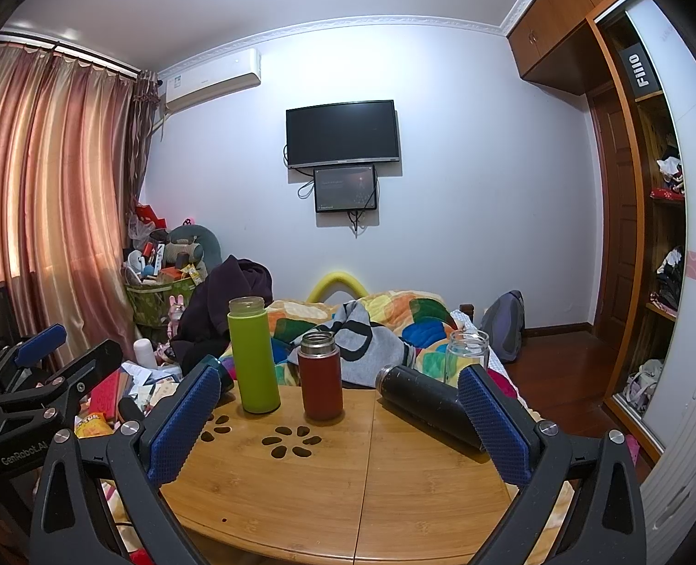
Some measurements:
pixel (168, 443) depth (from camera): 0.2 feet
pixel (489, 116) rearward offset from pixel (411, 470): 4.3 feet
pixel (174, 169) camera range: 6.2 feet
Euclidean pixel (168, 443)–pixel (316, 48): 7.7 feet
